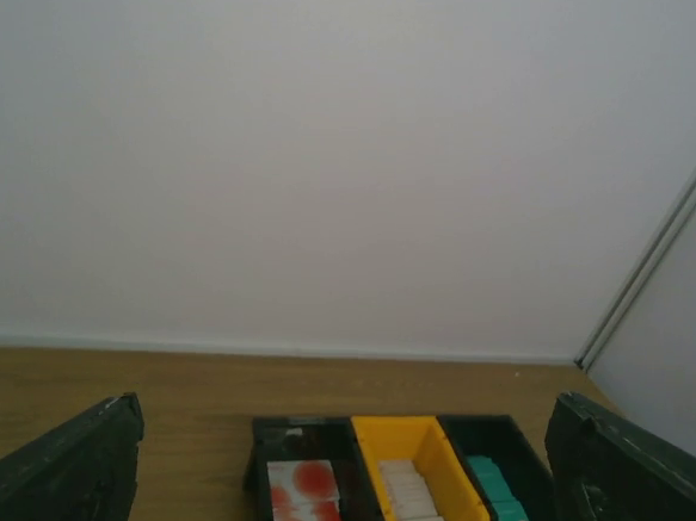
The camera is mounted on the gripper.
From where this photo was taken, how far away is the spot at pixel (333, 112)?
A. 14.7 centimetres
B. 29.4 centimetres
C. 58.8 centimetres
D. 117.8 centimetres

C.

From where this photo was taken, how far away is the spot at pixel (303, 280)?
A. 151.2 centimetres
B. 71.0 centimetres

B.

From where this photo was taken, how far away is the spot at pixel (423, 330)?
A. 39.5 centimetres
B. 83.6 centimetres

B.

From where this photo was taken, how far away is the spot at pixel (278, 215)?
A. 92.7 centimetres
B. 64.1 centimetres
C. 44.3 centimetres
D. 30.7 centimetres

B.

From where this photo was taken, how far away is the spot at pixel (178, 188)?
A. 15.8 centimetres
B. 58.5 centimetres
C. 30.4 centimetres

B.

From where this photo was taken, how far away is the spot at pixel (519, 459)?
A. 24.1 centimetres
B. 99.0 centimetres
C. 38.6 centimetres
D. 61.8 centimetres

D.

